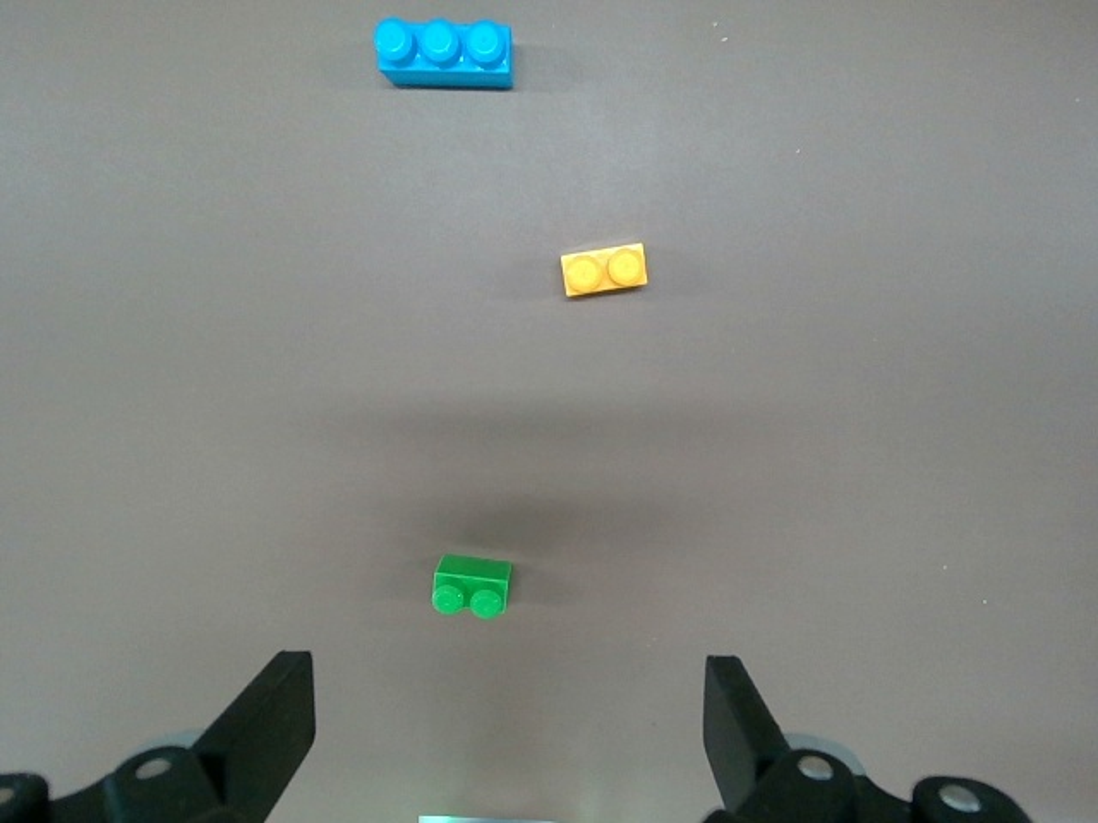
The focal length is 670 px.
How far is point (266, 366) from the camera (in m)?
0.54
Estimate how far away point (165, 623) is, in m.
0.59
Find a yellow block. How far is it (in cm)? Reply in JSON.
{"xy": [601, 270], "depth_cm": 51.0}
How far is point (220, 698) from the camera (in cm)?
60.7
